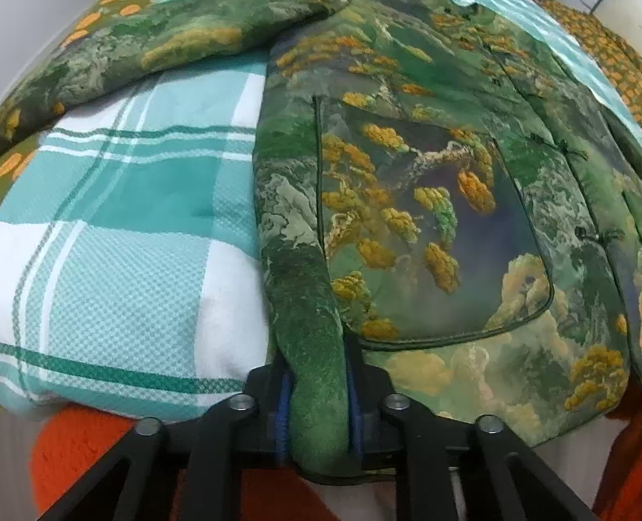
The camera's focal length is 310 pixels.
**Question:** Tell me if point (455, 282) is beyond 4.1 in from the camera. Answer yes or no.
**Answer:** Yes

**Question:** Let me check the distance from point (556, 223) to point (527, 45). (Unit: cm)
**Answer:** Approximately 43.1 cm

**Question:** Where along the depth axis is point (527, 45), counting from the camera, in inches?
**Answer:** Approximately 13.5 in

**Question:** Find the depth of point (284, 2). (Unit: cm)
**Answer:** Approximately 21.3 cm

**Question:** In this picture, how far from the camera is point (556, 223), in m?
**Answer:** Approximately 0.169 m

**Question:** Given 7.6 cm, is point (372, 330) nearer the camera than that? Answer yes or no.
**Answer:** No

